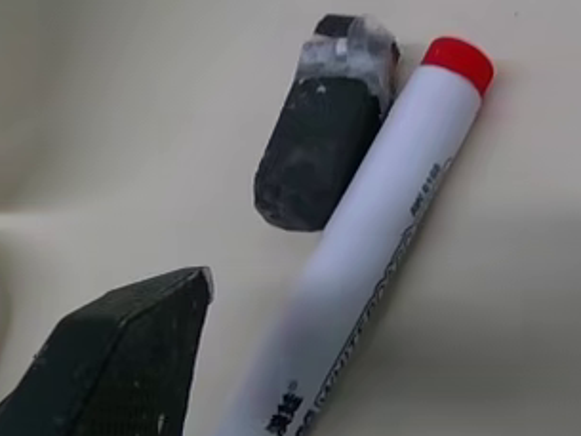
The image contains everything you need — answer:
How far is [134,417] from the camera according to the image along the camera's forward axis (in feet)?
0.254

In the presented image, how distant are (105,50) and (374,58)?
6.1 centimetres

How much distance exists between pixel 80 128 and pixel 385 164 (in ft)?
0.215

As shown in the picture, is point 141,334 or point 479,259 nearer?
point 141,334

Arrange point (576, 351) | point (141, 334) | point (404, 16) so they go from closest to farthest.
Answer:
point (141, 334)
point (576, 351)
point (404, 16)

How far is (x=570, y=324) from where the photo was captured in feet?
0.386

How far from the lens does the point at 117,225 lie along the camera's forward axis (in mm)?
147

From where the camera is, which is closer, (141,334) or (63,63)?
(141,334)

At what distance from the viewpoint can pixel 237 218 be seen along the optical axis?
0.464ft

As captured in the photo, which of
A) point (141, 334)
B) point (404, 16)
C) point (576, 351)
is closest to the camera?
point (141, 334)

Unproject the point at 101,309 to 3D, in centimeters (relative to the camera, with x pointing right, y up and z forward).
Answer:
(-2.0, -1.0, 8.3)

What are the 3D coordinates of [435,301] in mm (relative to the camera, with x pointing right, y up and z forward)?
(25, -14, 126)

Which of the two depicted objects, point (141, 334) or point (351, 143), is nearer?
point (141, 334)

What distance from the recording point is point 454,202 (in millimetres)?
132

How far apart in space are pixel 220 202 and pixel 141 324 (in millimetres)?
64

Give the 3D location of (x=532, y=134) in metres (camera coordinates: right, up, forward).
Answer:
(0.044, 0.015, 0.134)

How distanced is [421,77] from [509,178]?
0.024 metres

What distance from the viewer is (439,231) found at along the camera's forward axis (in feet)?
0.429

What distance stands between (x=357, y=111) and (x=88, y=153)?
56mm

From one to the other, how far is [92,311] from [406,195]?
6.2cm

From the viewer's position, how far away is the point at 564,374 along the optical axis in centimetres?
11.5

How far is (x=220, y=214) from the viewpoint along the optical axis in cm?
14.3

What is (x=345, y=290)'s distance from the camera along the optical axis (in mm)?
123
